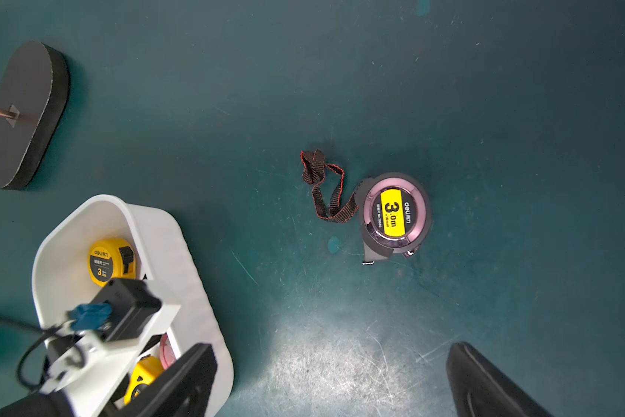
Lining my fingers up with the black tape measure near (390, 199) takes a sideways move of 5.2 cm right.
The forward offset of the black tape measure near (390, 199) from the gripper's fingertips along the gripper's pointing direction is 12.1 cm.
